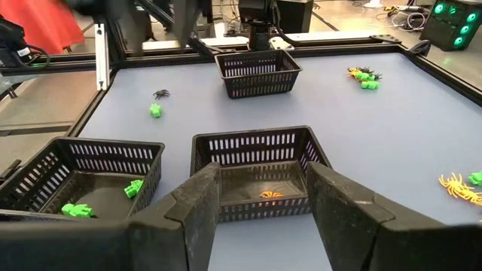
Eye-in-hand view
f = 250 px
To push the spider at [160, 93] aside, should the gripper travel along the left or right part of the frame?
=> left
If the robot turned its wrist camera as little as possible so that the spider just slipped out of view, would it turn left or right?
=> right
